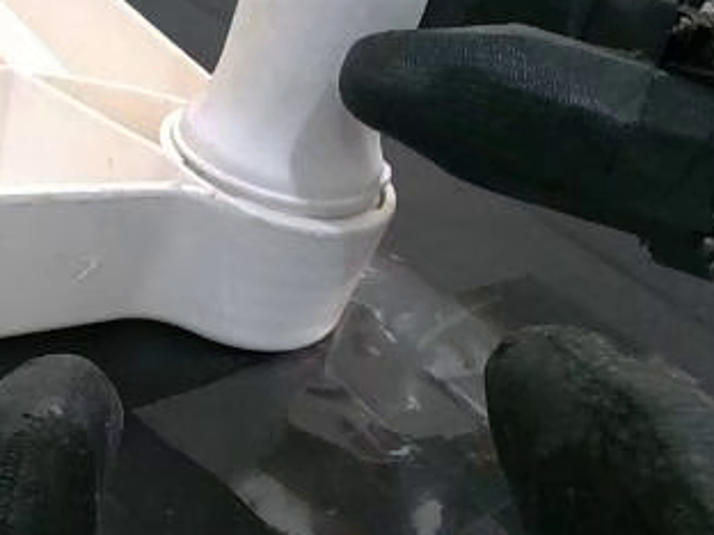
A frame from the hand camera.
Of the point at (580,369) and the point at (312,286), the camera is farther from the point at (312,286).
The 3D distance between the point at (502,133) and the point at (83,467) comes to 10.5 cm.
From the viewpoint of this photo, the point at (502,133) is 16.7 cm away.
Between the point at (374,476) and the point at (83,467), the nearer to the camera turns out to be the point at (83,467).
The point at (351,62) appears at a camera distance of 18.1 cm.
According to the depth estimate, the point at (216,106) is 20.9 cm from the camera.
